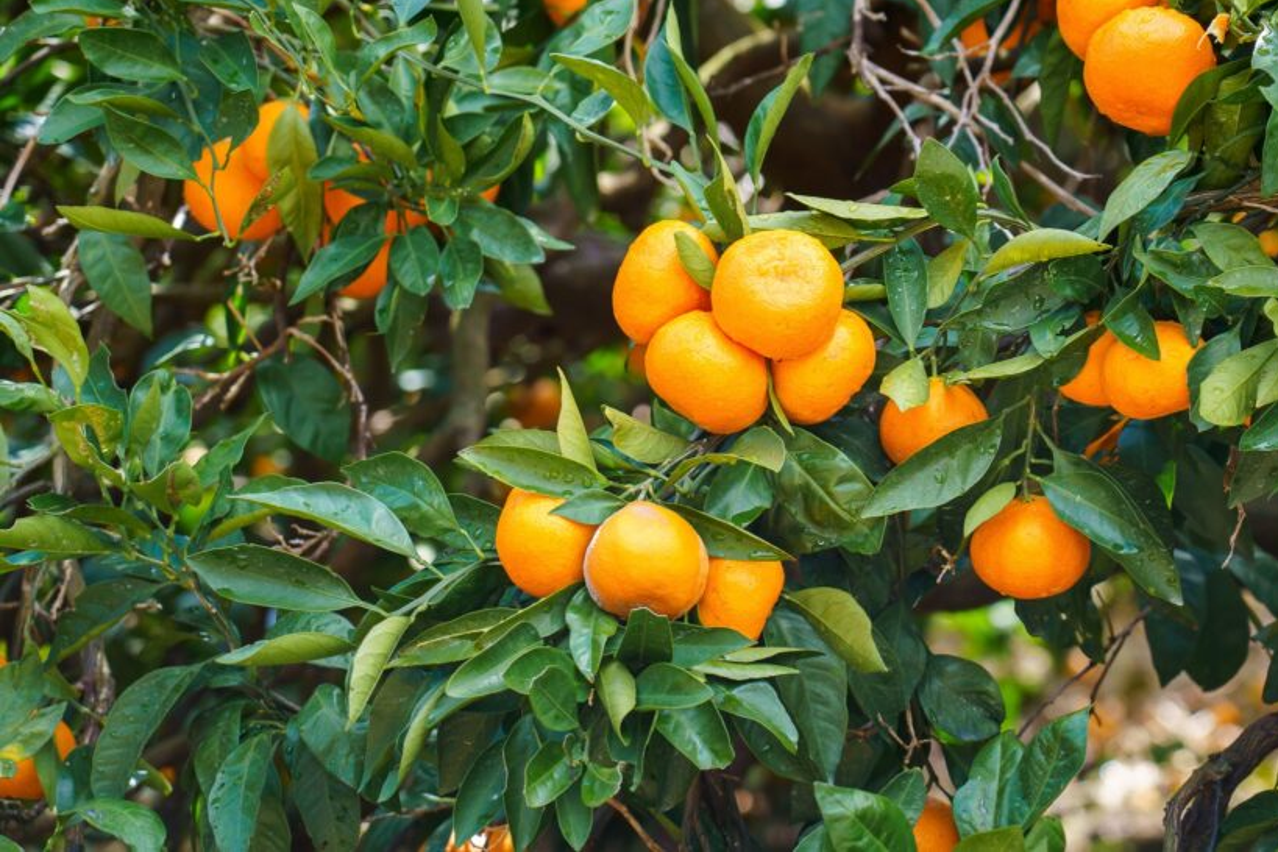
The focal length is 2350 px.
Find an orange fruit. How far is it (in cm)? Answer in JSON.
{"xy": [779, 294], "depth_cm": 109.4}
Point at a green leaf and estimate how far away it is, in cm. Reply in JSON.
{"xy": [272, 579], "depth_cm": 119.5}
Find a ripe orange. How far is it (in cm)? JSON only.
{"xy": [1144, 66], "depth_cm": 118.2}
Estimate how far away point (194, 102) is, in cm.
133.7
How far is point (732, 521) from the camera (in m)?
1.123
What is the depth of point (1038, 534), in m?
1.208
